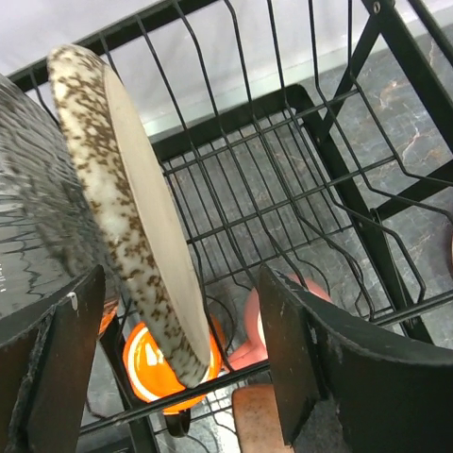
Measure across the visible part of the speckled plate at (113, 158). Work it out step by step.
True size ≈ 14.7 cm
Opposite edges: (69, 45), (199, 381)
Size in pixels = √((199 - 69)² + (381 - 45)²) = 360 px
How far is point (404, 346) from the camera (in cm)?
6.9
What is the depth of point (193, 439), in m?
0.383
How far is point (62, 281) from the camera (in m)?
0.131
